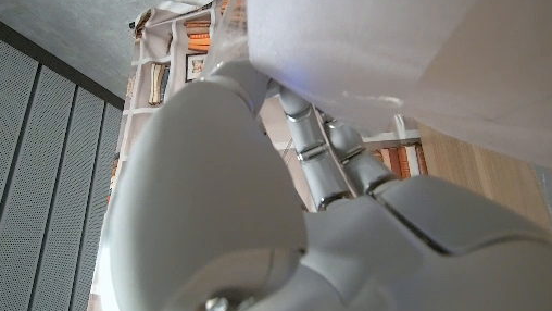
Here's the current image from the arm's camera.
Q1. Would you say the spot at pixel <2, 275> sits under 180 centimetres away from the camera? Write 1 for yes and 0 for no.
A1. 1

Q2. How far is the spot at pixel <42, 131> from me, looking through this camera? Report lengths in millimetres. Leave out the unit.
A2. 1093

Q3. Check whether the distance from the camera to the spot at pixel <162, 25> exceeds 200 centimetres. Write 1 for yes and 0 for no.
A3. 0

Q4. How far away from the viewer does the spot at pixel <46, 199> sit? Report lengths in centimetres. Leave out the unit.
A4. 107.3

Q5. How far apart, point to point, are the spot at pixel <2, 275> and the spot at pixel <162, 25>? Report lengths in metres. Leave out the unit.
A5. 1.144

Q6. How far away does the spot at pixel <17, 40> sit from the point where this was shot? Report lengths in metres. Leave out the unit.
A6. 1.024

